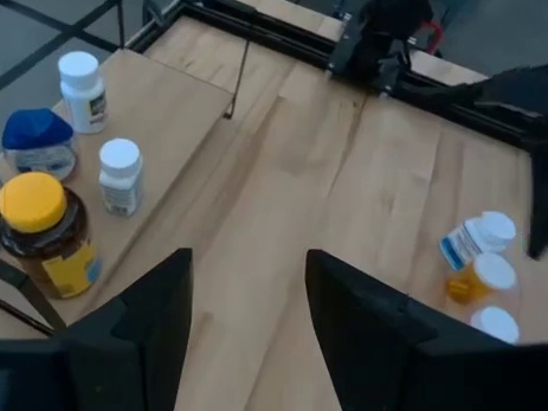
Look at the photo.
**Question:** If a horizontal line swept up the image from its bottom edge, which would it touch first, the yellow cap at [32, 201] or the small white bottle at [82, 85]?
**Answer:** The yellow cap.

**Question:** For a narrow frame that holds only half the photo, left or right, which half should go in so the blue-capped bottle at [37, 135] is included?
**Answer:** Left.

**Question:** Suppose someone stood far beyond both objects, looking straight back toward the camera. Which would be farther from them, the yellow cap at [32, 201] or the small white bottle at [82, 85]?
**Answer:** The yellow cap.

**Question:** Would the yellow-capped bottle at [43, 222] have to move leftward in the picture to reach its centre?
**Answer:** No.

